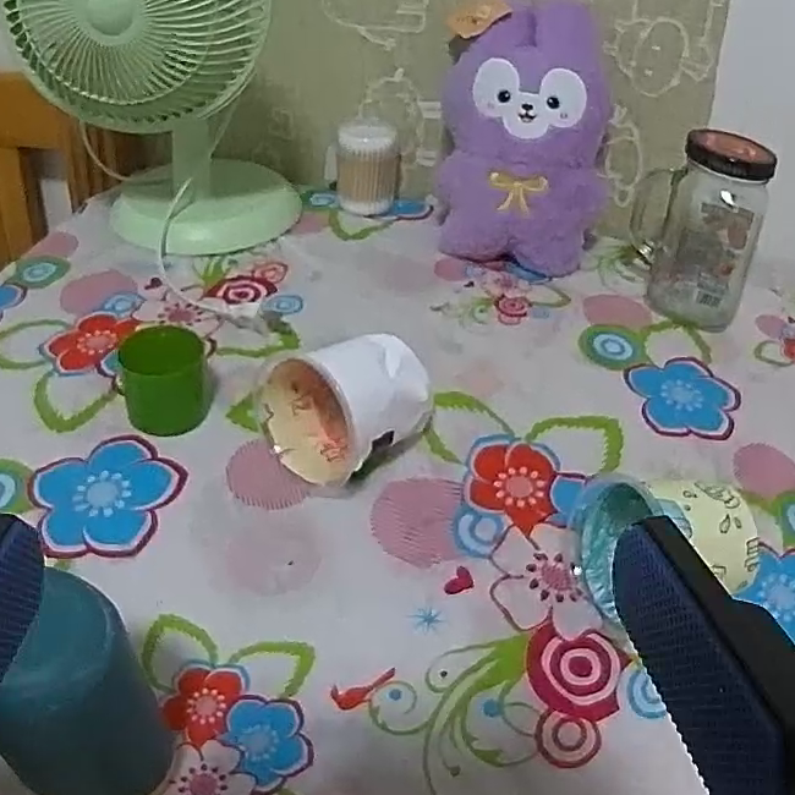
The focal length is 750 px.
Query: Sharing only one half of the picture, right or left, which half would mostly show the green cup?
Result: left
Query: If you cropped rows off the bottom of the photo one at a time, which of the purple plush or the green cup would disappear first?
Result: the green cup
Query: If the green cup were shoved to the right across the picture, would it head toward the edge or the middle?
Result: the middle
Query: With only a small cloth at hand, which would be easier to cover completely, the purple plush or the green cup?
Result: the green cup
